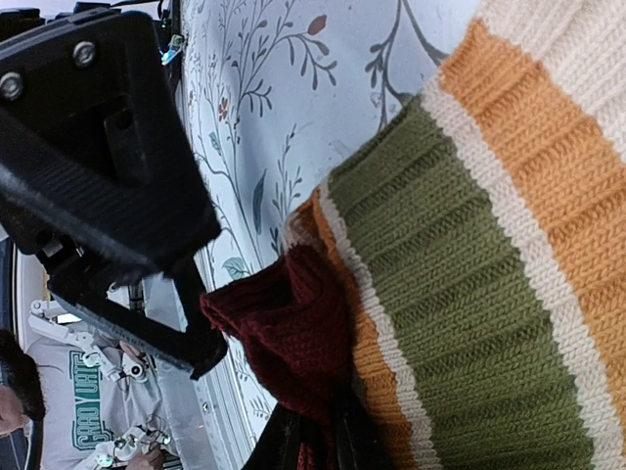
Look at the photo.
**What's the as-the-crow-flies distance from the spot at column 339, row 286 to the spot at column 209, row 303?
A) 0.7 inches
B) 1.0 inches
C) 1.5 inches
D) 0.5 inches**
C) 1.5 inches

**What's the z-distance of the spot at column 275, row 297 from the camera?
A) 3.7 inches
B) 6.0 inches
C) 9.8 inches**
A) 3.7 inches

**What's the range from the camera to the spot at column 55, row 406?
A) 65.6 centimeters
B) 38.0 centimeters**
A) 65.6 centimeters

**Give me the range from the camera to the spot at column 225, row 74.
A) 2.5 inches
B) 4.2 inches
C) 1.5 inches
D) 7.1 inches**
D) 7.1 inches

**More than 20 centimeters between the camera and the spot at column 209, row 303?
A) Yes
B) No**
B) No

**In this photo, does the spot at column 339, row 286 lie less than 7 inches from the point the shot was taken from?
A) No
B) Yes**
B) Yes

